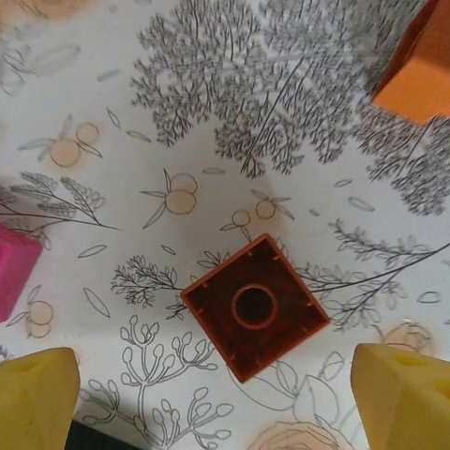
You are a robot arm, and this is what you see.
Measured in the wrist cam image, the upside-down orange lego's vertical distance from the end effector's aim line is 0.2 centimeters up.
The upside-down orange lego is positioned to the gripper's right.
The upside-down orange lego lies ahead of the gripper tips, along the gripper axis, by 2.2 centimeters.
